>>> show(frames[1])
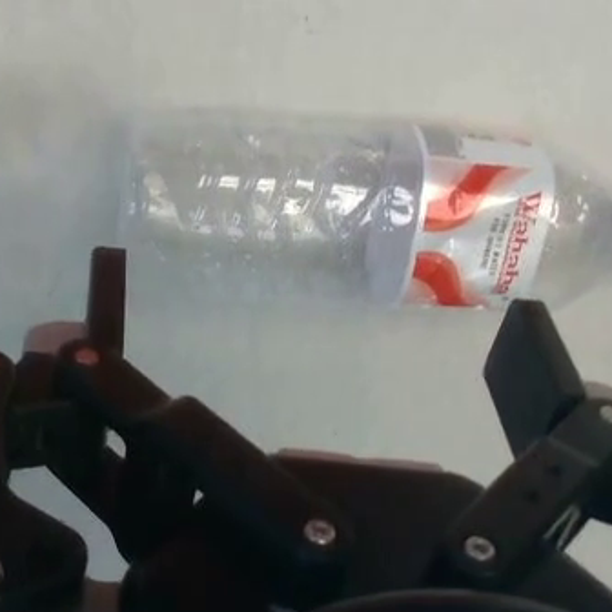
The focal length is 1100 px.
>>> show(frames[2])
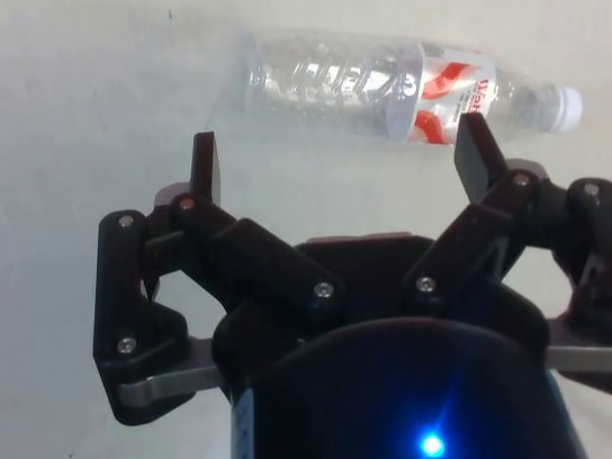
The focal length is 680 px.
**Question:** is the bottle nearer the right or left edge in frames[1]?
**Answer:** Right.

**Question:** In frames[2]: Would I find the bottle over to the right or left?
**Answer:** Right.

